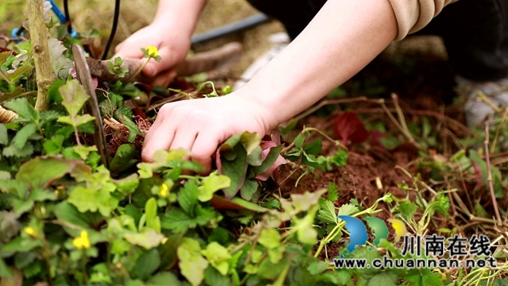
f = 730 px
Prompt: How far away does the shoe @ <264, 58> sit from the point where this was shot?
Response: 1018 mm.

